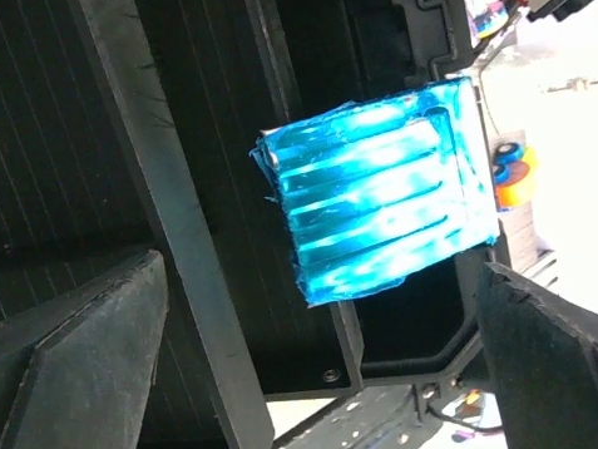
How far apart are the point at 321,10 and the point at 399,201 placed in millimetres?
163

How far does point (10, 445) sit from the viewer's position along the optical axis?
0.254 ft

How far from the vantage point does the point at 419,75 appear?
0.21 m

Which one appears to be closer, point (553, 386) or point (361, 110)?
point (553, 386)

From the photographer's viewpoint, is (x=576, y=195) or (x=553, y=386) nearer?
(x=553, y=386)

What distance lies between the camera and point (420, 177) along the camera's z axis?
18.9cm

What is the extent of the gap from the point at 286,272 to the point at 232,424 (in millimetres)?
69

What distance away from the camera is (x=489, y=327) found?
13.4 cm

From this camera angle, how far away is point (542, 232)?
0.86 m

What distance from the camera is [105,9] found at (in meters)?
0.14

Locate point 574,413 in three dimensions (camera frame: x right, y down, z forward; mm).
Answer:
(45, 31, 87)

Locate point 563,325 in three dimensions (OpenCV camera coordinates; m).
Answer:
(0.046, 0.017, 0.092)

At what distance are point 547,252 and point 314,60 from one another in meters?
0.68

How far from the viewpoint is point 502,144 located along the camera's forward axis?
2.338 ft

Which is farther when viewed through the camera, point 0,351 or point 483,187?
point 483,187

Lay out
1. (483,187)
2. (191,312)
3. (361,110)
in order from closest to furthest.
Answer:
(191,312) < (361,110) < (483,187)

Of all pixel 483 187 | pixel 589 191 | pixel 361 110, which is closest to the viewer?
pixel 361 110

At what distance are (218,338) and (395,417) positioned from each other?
1.495 ft

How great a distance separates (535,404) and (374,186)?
9.8 cm

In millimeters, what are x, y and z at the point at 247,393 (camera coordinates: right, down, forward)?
(-16, 53, 176)

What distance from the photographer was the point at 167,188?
153mm

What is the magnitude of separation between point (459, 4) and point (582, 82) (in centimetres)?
52.4

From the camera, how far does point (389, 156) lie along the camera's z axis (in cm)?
18.6
